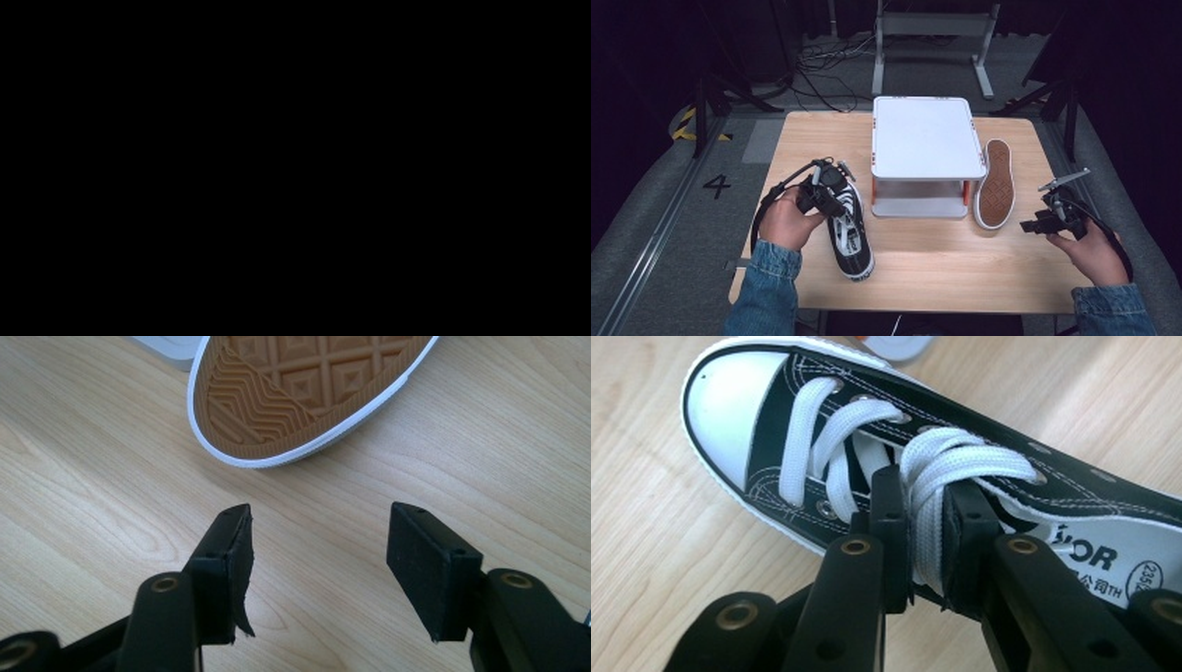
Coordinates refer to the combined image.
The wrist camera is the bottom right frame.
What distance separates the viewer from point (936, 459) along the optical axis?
0.364 ft

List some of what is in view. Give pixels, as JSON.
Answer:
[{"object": "laces", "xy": [940, 462]}]

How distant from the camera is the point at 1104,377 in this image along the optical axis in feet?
0.703

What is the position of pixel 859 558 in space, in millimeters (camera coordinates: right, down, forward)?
(-6, 12, 75)

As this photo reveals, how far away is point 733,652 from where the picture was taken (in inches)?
2.13

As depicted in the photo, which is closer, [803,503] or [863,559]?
[863,559]

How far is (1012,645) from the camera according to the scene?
0.073 m

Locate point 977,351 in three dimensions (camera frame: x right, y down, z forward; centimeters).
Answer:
(5.8, -9.8, 21.6)

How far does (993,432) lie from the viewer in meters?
0.125

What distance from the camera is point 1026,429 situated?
216 mm

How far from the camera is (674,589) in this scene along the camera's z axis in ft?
0.729

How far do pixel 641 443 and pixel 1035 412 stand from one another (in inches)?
9.98

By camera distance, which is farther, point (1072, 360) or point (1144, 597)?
point (1072, 360)

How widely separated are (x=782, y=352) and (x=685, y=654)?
0.124 meters

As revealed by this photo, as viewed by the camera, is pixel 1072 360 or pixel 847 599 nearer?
pixel 847 599

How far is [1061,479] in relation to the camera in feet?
0.363

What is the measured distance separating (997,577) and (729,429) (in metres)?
0.136

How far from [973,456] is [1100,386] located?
0.543ft
